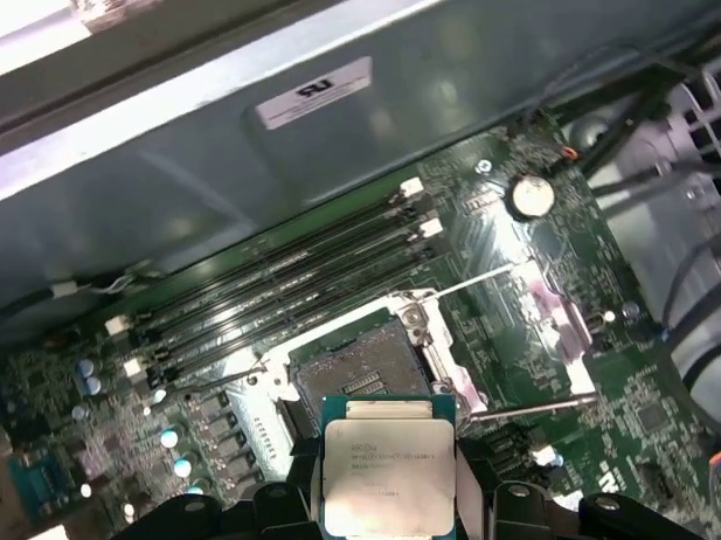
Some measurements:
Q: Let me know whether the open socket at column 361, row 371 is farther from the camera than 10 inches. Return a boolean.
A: False
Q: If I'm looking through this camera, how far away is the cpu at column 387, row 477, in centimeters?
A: 14.9 centimeters
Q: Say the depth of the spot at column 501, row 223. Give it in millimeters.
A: 229 millimeters
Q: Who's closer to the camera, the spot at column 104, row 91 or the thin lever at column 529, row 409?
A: The spot at column 104, row 91
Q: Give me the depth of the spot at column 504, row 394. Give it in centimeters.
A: 22.4 centimeters
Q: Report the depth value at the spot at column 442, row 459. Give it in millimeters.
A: 149 millimeters
